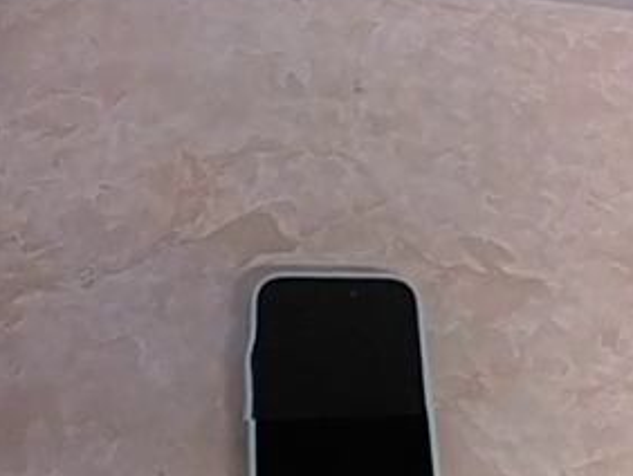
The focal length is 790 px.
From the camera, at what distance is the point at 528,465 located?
0.32 meters

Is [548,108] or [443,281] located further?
[548,108]

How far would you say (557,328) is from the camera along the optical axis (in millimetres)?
357

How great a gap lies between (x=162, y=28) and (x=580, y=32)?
26.0 cm

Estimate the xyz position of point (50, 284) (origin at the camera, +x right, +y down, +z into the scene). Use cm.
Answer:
(-12.3, 2.0, 35.2)

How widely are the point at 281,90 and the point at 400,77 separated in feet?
0.22

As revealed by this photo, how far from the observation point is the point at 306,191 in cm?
39.0

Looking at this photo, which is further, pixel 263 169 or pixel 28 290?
pixel 263 169

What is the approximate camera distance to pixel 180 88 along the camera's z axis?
1.386 feet

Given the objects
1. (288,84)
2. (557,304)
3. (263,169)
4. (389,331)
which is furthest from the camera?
(288,84)

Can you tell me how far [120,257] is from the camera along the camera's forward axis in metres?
0.36

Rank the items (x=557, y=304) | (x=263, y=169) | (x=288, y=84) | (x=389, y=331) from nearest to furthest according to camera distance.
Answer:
(x=389, y=331), (x=557, y=304), (x=263, y=169), (x=288, y=84)

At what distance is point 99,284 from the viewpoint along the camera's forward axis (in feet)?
1.16

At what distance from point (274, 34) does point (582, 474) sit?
0.29 m

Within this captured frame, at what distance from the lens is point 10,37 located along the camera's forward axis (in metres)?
0.44

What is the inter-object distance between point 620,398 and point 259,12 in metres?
0.30

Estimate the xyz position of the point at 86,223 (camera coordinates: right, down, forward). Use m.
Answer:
(-0.111, -0.007, 0.371)

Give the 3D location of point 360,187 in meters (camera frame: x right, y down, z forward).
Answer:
(0.022, -0.025, 0.395)

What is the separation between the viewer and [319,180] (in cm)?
39.5

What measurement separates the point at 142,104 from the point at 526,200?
208 millimetres

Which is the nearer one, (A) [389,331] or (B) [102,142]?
(A) [389,331]

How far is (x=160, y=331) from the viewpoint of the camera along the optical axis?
1.124 ft

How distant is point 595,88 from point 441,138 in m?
0.11
